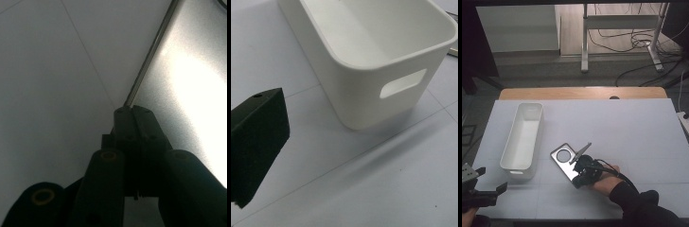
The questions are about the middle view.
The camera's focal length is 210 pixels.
camera range to the spot at pixel (411, 138): 19 cm
estimated depth of the spot at pixel (352, 26): 28 cm
lens-to-spot at pixel (385, 218) distance: 16 cm
true distance the spot at pixel (422, 17) to the spot at pixel (274, 151): 16 cm
Euclidean distance the spot at pixel (352, 26) to the spot at pixel (278, 210): 23 cm
the spot at pixel (392, 183) depth estimate: 17 cm
the spot at pixel (278, 210) depth estimate: 17 cm
depth to the spot at pixel (422, 17): 17 cm
